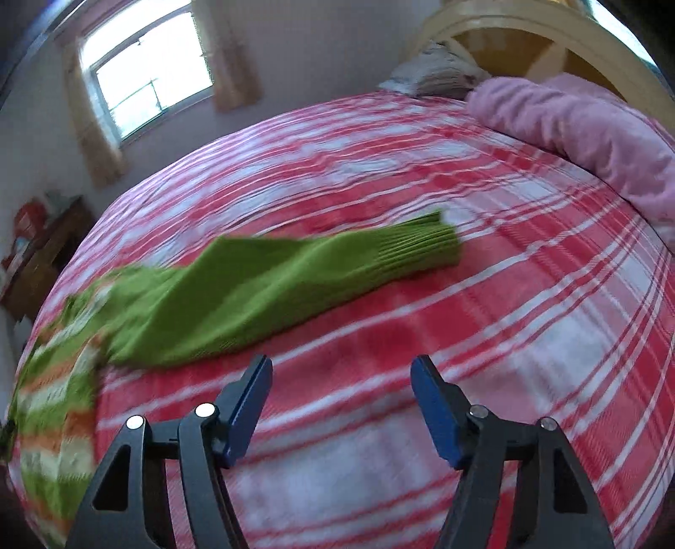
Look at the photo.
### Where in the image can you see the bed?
506,338

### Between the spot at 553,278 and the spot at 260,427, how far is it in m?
Roughly 0.225 m.

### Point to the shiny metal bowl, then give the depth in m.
Can't see any shiny metal bowl.

